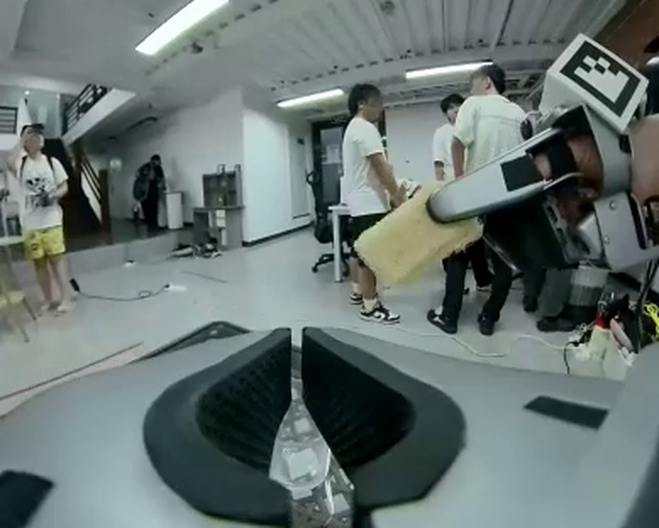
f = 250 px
Where in the image can you see the sponge? If something is missing from the image, reply "can't see it".
(412, 237)
